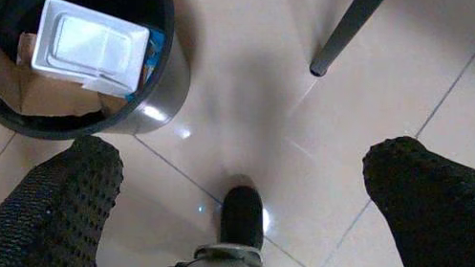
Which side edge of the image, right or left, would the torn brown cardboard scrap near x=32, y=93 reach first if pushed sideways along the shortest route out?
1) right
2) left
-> 2)
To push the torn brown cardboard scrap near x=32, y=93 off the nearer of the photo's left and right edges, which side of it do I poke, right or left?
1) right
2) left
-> 1)
